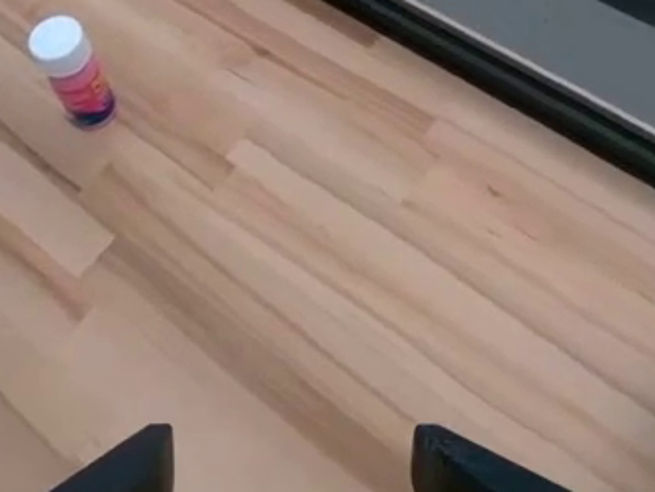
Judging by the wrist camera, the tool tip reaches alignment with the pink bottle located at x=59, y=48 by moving up.
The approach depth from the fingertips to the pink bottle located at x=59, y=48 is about 37.3 centimetres.
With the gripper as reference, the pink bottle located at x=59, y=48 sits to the left.
